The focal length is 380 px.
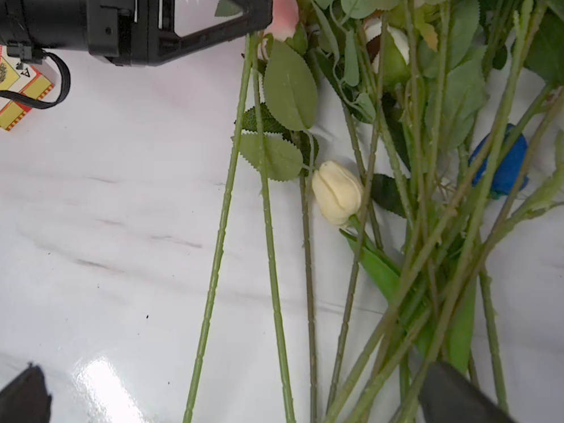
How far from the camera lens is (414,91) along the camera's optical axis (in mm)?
281

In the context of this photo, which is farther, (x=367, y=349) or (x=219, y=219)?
(x=219, y=219)

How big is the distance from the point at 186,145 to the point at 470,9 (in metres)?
0.238

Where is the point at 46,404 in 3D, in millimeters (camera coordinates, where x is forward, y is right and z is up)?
(95, -61, -46)

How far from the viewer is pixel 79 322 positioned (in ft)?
0.963

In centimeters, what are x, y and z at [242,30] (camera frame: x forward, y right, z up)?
(21.6, -2.4, 10.0)

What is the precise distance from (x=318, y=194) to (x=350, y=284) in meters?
0.061

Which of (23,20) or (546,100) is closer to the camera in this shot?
(23,20)

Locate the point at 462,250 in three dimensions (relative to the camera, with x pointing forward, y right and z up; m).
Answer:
(0.230, 0.099, -0.019)

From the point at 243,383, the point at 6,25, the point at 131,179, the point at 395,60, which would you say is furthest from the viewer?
the point at 131,179

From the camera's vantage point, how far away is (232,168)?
0.302 metres

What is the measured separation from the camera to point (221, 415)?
26.5 centimetres

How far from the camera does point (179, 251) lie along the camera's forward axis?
0.303 meters

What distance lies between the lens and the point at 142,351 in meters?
0.283

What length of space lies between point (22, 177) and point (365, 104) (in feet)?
1.062

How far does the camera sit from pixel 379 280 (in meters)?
0.263

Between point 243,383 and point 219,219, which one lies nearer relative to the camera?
point 243,383

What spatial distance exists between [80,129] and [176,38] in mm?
218

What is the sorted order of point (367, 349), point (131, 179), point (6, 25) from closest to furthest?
point (6, 25), point (367, 349), point (131, 179)

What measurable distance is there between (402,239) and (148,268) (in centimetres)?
19.5

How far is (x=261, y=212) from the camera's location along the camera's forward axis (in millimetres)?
305

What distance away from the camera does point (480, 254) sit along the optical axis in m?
0.248

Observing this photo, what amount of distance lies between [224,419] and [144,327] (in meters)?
0.085
